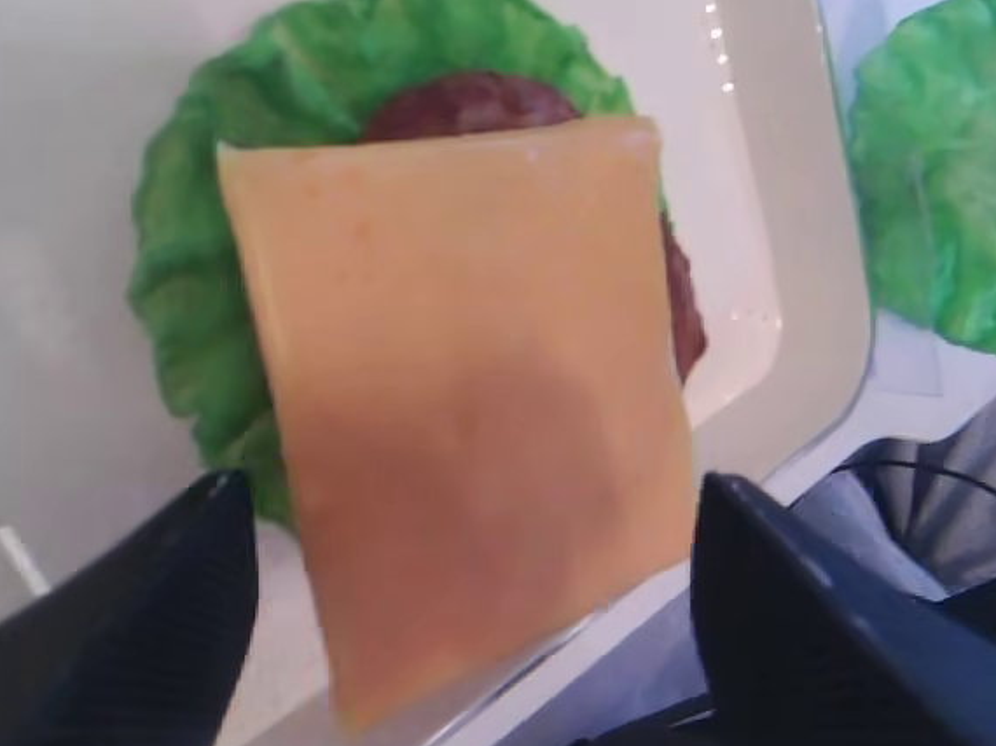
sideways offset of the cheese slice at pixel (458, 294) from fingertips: left: 3 mm
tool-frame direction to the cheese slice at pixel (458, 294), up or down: up
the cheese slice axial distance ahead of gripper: 25 mm
